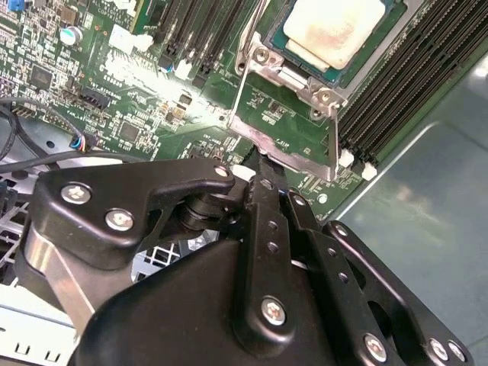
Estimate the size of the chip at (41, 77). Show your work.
True size ~ 1.2 cm
Edge pixels: (30, 75), (50, 80)
Apparent size = sqrt((50 - 30)**2 + (80 - 75)**2) = 21 px
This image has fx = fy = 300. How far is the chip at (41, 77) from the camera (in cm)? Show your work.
Distance = focal length * true size / apparent size = 300 * 1.2 / 21 = 17.1 cm
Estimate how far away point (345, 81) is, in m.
0.18
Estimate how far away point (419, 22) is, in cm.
16.6
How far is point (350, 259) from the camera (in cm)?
10.7
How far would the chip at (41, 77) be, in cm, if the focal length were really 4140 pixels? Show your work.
Distance = focal length * true size / apparent size = 4140 * 1.2 / 21 = 236.6 cm
